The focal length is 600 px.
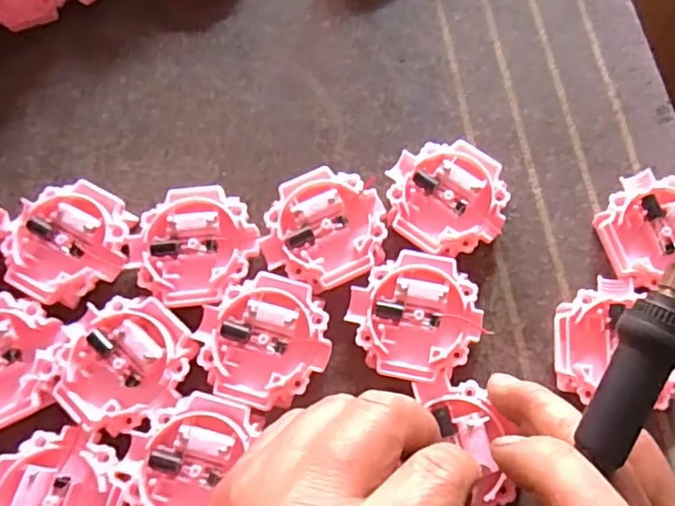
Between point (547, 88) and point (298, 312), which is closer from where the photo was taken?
point (298, 312)

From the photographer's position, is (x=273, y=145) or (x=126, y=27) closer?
(x=273, y=145)

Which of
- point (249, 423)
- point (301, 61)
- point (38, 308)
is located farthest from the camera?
point (301, 61)

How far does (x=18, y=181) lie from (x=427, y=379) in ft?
0.706

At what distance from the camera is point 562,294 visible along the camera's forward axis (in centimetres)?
25.5

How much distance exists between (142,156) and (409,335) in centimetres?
15.7

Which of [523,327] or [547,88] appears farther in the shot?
[547,88]

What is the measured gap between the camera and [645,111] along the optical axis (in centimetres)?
27.3

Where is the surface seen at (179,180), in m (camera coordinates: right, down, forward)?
(-0.074, -0.035, 0.296)

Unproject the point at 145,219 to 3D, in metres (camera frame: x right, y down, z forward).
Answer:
(-0.083, -0.016, 0.278)

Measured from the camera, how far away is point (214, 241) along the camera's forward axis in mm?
271

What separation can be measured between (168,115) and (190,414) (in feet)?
0.479

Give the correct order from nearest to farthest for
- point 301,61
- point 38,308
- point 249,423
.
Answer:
point 249,423
point 38,308
point 301,61

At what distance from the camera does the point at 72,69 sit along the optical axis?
323 mm

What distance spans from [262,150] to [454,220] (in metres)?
0.100

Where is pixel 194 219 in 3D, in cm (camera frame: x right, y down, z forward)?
(-6.1, -1.6, 27.2)

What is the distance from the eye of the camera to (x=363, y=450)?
0.611 ft

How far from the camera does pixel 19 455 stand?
0.836ft

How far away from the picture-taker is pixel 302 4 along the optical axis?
317mm

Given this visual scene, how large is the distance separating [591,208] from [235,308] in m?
0.165

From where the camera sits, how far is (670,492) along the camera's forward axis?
0.621ft

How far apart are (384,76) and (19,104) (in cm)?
18.5

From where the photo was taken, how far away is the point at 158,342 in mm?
259
